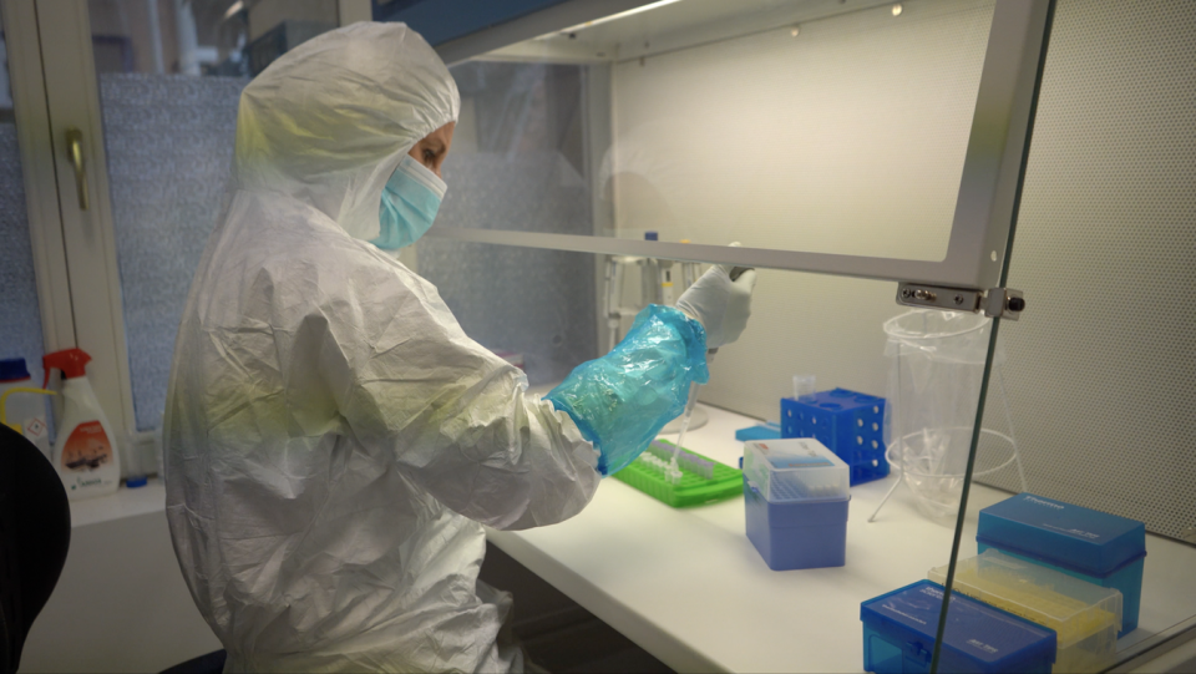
300 mm of clearance, enough for the clear plastic beaker at (937, 401)? Return a boolean.
true
Could you check which is nearer to the camera, the pipette at (692, 401) or the clear plastic beaker at (937, 401)? Answer in a sentence.
I'd say the clear plastic beaker.
What's the real length of the spray bottle at (82, 431), longest dimension? Tell me briefly.
223 mm.
Depth estimate for the spray bottle at (82, 431), please. Tell me briefly.
1475 mm.
Which is at a greater distance from the camera, the blue surgical face mask at (409, 204) or the blue sleeve cover at (635, 385)? Tell me briefly.
Probably the blue surgical face mask.
what length is the clear plastic beaker at (937, 401)
Answer in a sentence.
It's 207 mm long.
